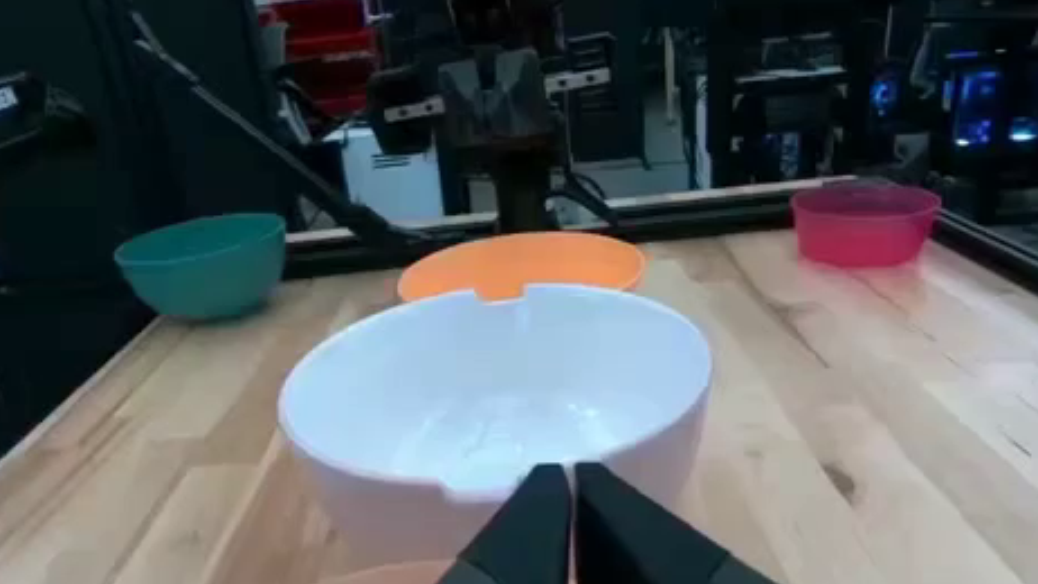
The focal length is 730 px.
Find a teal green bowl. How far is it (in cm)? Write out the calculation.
Position in the image: (201, 268)
Endpoints: (127, 280), (283, 258)
Size in pixels = sqrt((283 - 127)^2 + (280 - 258)^2) = 158 px
True size: about 13.0 cm
Depth = focal length * true size / size in pixels = 730 * 13.0 / 158 = 60.1 cm
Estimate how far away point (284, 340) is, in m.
0.607
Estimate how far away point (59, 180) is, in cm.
97.7
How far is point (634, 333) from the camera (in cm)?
34.8
